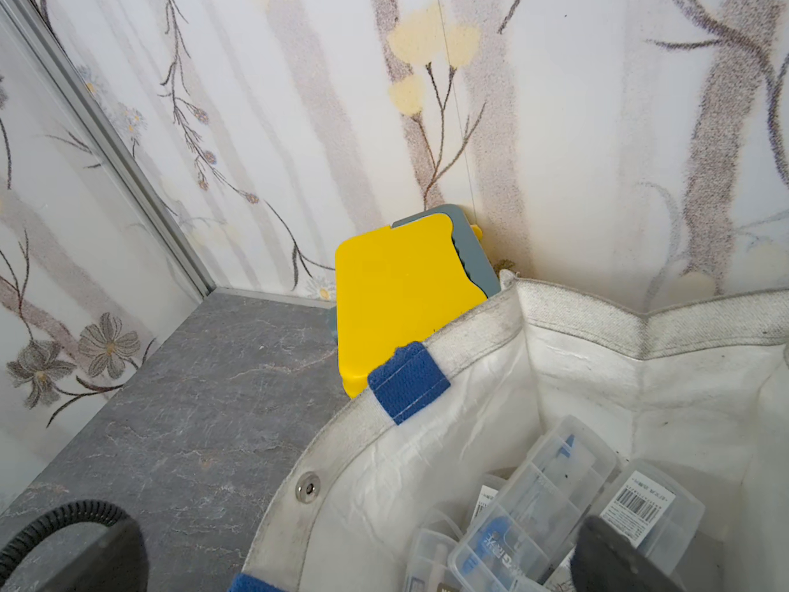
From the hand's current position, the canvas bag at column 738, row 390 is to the right.
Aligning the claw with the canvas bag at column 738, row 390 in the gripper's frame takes 19.3 cm right and 4.4 cm down.
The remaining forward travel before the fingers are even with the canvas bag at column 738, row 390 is 11.3 cm.
